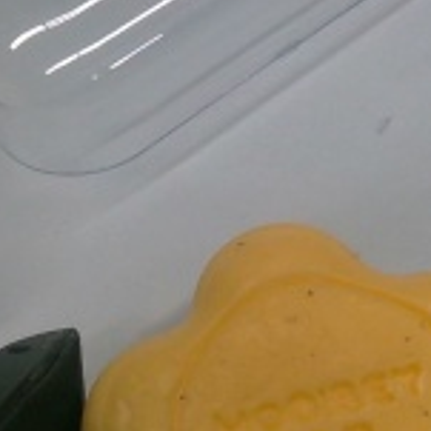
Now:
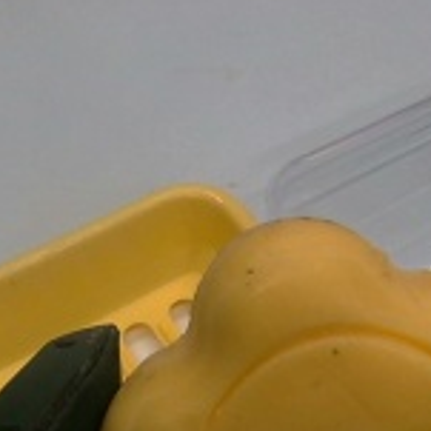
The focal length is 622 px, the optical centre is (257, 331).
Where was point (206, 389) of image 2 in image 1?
moved
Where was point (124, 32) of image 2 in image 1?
out of view
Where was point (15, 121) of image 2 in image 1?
out of view
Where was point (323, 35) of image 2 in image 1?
out of view
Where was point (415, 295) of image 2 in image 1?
moved
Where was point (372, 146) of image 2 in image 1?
out of view
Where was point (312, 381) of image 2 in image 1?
moved
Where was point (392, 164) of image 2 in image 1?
out of view
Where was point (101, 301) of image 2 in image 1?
out of view
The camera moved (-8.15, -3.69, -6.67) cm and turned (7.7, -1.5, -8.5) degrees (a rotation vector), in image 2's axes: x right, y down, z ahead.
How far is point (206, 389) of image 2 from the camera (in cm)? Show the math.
In image 1: it moved, so can't triangulate
Depth by eye ≈ 7.3 cm
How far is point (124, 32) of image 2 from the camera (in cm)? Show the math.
In image 1: out of view, so can't triangulate
Depth by eye ≈ 29.9 cm
